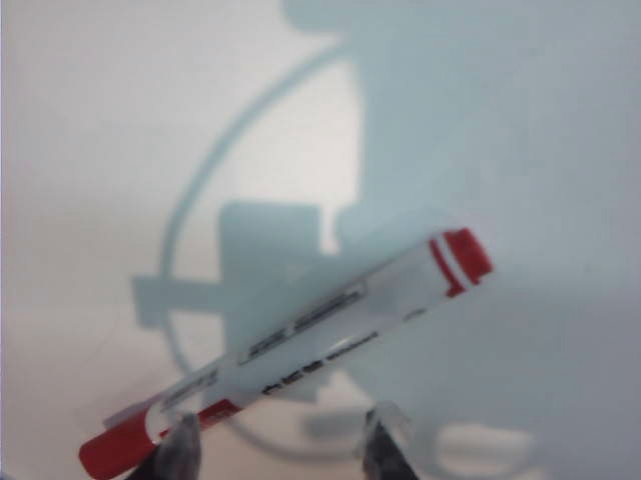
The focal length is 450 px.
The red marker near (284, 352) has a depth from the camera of 0.123 m.
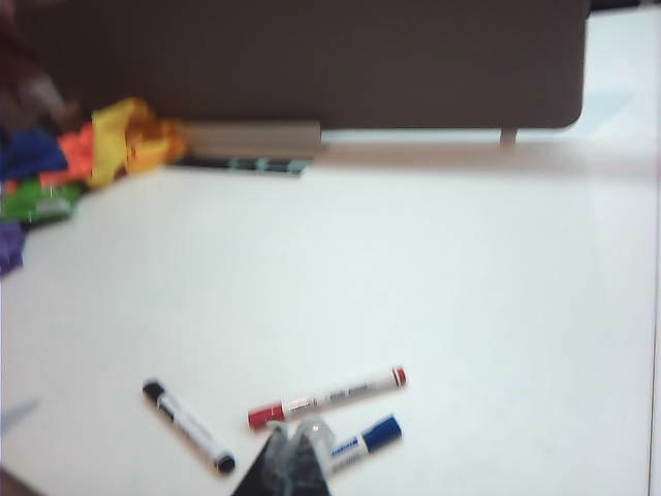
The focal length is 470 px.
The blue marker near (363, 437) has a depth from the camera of 0.383 m.
